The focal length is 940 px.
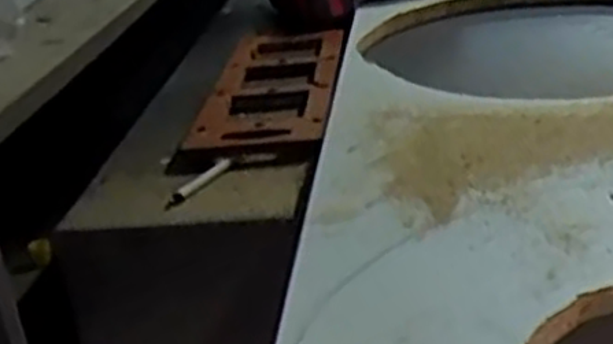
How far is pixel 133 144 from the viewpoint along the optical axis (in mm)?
754

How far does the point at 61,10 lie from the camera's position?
2.644 feet

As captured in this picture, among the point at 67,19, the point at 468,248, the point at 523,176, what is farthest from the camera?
the point at 67,19

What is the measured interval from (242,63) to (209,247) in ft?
1.039

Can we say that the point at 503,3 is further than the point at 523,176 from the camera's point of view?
Yes

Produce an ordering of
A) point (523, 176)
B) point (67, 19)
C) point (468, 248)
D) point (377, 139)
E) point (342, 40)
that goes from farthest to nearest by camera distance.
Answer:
point (342, 40) > point (67, 19) > point (377, 139) > point (523, 176) > point (468, 248)

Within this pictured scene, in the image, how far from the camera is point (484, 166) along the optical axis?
0.606 meters

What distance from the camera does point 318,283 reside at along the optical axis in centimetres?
50.3

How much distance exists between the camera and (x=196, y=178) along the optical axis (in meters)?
0.679

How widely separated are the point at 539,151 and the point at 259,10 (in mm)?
552

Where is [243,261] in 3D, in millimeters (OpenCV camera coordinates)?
(-42, 60, 632)

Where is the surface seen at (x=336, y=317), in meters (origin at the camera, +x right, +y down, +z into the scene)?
(0.015, 0.073, 0.471)

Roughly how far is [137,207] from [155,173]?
0.231ft

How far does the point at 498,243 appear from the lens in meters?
0.521

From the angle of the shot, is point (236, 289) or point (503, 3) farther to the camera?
point (503, 3)

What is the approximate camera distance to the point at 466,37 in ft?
3.024

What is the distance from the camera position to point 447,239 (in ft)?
1.747

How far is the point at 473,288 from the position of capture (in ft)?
1.591

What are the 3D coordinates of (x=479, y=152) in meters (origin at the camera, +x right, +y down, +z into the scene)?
(0.116, -0.013, 0.622)

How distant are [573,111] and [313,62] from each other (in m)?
0.288

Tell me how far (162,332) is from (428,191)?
0.214m

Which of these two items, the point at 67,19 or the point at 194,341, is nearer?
the point at 194,341

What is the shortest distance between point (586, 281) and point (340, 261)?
13.4cm
